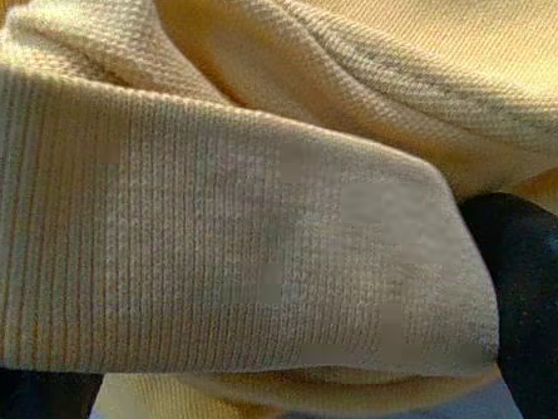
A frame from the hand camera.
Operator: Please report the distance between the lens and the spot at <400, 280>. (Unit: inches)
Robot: 2.9 inches
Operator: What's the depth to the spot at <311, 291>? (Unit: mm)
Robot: 67 millimeters
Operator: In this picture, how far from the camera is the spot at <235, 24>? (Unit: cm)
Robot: 6.5 centimeters
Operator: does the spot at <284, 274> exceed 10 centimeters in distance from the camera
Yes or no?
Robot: no
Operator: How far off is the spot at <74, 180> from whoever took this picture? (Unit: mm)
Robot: 54 millimeters
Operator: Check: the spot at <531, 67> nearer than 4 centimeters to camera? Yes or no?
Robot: no
